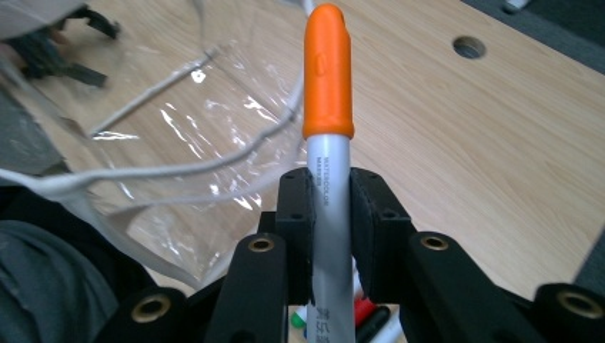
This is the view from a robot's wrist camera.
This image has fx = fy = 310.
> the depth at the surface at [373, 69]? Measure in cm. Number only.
43.7
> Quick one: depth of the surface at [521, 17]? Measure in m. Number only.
1.454
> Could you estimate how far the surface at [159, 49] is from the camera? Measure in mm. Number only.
450
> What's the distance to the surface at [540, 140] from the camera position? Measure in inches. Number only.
15.1
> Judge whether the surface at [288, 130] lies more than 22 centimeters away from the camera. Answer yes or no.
Yes
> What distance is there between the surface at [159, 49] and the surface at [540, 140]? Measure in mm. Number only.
529
